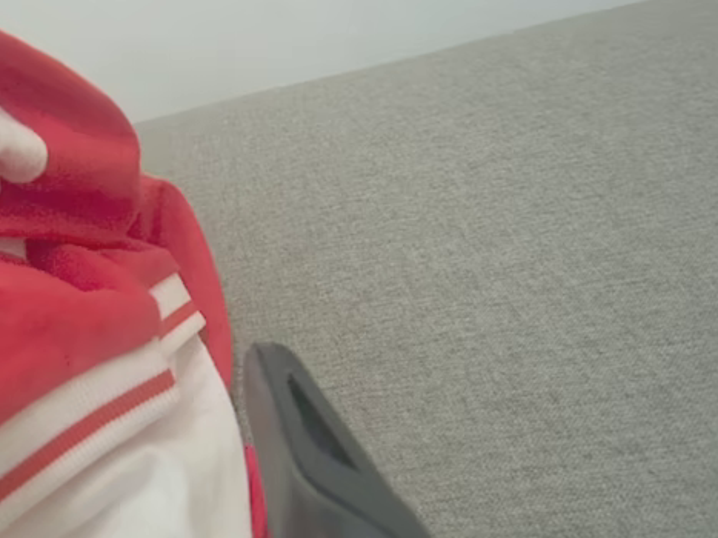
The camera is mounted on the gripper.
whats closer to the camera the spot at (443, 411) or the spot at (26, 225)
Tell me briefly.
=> The closer one is the spot at (26, 225).
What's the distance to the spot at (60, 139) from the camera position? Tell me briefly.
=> It's 17.7 centimetres away.
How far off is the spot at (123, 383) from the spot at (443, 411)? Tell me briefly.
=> About 9.2 centimetres apart.
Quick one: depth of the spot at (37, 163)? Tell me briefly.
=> Depth: 16.9 centimetres.
